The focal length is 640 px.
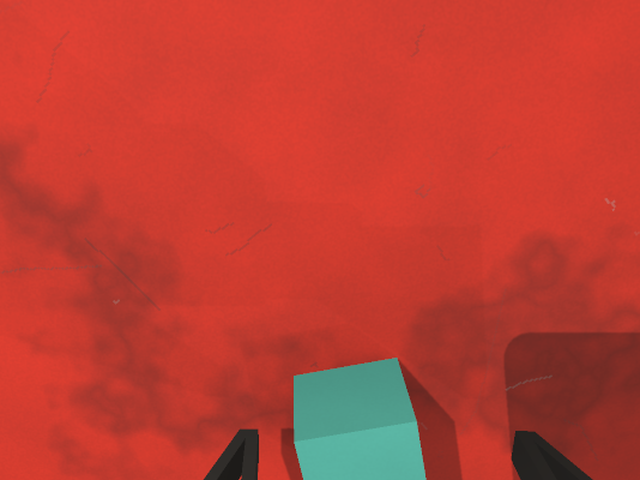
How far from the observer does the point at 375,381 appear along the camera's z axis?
0.530 feet

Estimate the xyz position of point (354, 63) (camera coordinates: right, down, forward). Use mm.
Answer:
(8, -39, 144)

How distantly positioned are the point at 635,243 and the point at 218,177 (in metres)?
0.104

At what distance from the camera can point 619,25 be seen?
0.145 m

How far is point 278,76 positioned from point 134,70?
0.032m

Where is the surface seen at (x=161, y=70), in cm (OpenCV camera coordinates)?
(-3.6, -3.8, 14.3)

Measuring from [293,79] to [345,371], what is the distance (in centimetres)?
7.6

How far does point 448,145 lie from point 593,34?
0.126 feet

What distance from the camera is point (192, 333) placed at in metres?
0.165

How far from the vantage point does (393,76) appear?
0.146 metres

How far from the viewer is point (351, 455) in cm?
14.6

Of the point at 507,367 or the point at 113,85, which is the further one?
the point at 507,367

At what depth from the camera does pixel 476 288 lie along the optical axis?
0.539ft

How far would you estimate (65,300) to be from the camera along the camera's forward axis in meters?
0.161

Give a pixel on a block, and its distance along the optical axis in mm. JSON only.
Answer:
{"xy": [358, 448], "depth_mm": 146}

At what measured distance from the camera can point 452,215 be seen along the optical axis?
157 millimetres
